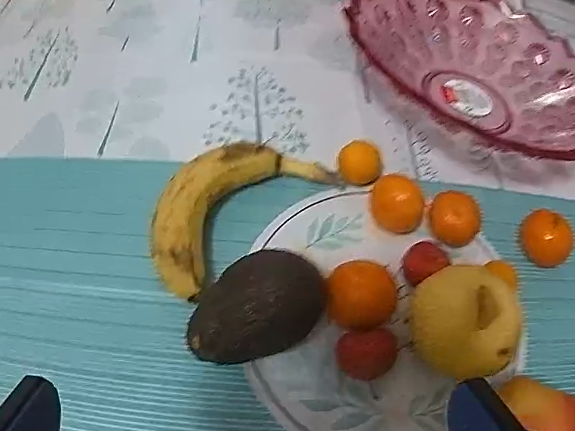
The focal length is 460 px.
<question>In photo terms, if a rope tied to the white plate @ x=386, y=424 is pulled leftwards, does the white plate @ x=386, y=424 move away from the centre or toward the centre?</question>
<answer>toward the centre</answer>
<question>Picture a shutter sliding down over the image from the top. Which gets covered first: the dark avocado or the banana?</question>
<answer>the banana</answer>
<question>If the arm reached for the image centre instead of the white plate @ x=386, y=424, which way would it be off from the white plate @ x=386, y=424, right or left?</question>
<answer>left</answer>
